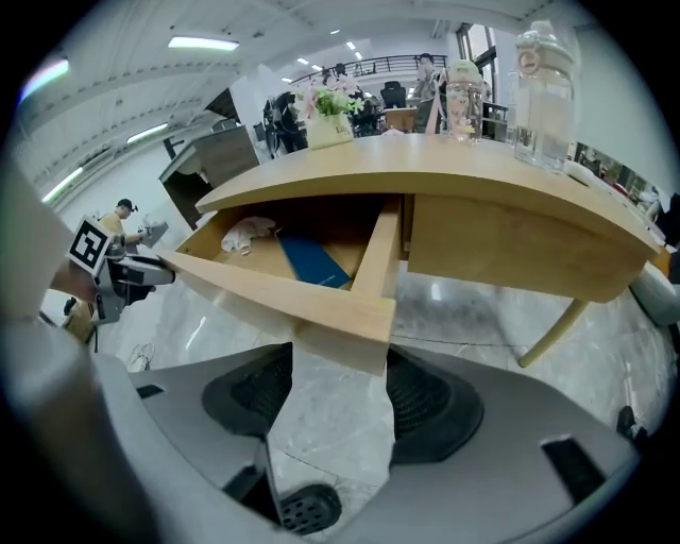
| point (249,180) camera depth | 22.8 centimetres |
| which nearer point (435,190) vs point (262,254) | point (435,190) |
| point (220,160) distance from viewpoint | 76.6 centimetres |
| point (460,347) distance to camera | 36.1 centimetres |
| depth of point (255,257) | 17.6 centimetres |
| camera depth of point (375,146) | 21.3 centimetres |
